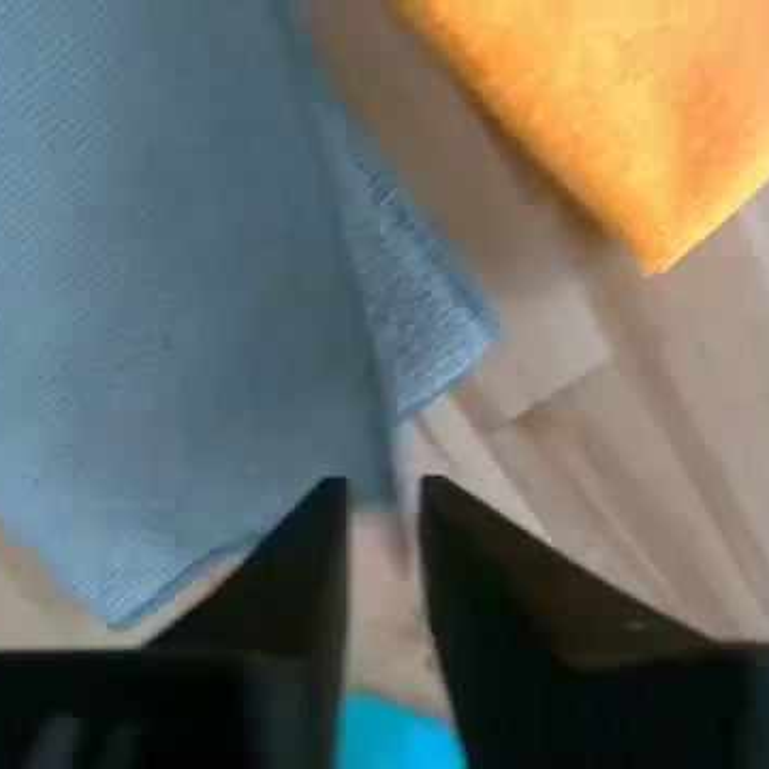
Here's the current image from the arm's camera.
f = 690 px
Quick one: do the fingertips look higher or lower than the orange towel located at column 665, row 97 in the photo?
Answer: Lower.
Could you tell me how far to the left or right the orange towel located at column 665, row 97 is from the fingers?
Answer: 6.6 centimeters right.
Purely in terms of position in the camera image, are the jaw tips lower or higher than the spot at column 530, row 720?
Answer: Higher.
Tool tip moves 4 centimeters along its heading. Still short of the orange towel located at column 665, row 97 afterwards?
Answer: Yes.
